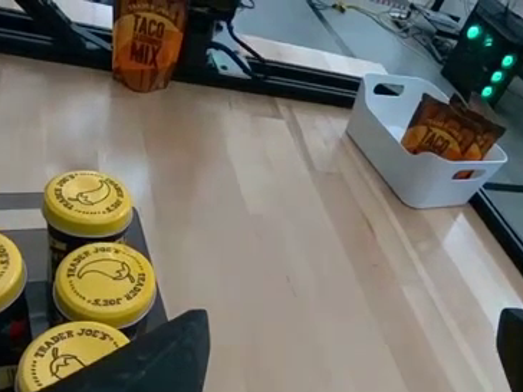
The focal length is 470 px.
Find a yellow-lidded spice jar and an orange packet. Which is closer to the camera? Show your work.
Yellow-lidded spice jar: at (105, 286), depth: about 23.8 cm
Orange packet: at (144, 36), depth: about 53.4 cm
Comparison: 23.8 < 53.4
Answer: yellow-lidded spice jar
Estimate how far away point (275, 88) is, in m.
0.675
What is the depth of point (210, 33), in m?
0.600
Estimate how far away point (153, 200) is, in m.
0.453
